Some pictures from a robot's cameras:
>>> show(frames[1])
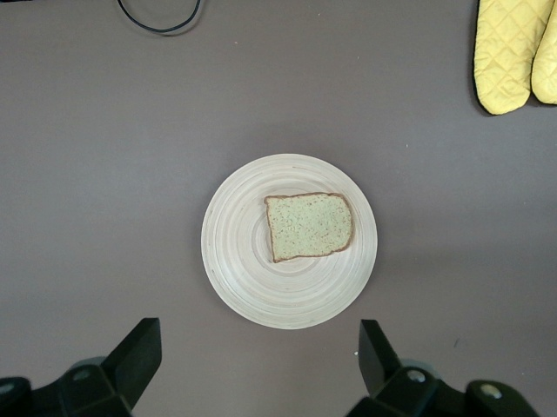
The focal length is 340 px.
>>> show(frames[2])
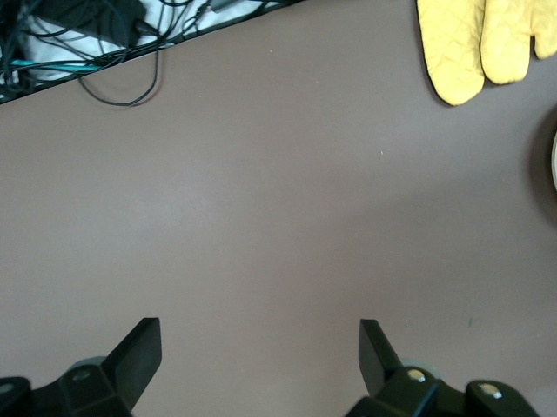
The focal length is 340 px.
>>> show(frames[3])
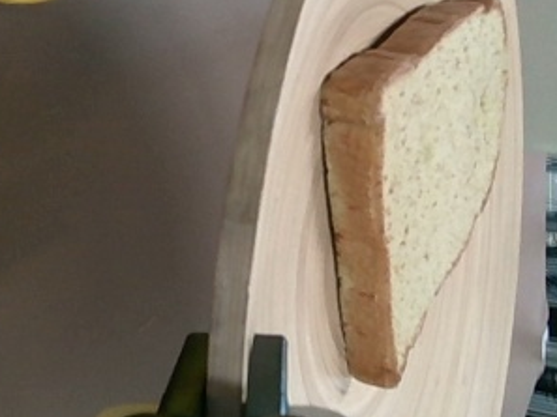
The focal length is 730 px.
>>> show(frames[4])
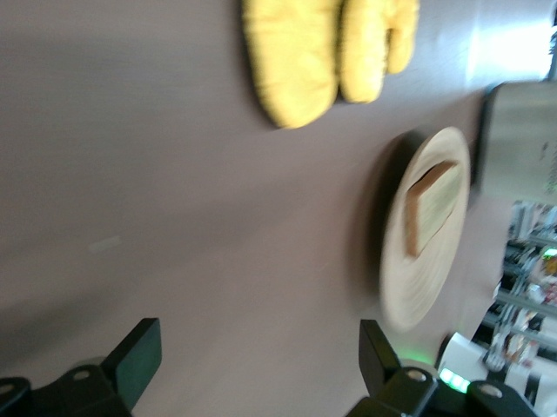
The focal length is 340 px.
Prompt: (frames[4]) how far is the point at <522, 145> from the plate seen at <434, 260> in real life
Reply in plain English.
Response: Close to 12.7 inches.

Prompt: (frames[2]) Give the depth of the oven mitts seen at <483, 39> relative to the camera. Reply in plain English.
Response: Depth: 23.6 inches.

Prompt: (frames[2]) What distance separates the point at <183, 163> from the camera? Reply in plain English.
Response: Its depth is about 25.0 inches.

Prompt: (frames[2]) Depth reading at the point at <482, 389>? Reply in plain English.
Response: Roughly 3.8 inches from the viewpoint.

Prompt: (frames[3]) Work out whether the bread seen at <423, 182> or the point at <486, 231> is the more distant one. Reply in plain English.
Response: I think the point at <486, 231>.

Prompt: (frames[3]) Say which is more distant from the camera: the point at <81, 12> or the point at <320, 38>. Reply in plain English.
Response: The point at <81, 12> is the farther one.

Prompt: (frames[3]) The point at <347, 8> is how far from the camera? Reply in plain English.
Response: I'd say 8.2 inches.

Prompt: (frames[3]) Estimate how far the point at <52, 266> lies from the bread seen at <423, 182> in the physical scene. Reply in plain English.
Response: Around 6.1 inches.

